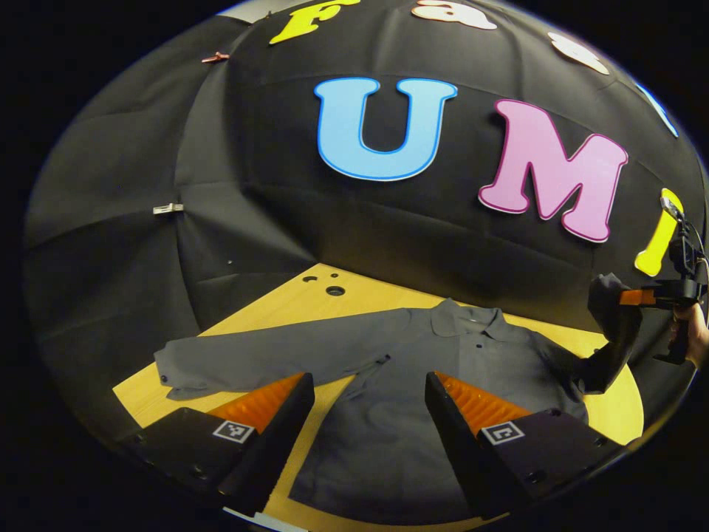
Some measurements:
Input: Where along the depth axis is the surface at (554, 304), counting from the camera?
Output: 0.492 metres
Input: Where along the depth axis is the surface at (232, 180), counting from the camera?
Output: 0.678 metres
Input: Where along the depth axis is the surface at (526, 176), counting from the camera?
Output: 0.370 metres
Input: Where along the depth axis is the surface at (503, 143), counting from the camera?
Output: 0.362 metres
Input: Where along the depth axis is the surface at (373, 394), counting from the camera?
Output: 0.330 metres
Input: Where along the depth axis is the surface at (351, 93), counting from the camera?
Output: 0.425 metres
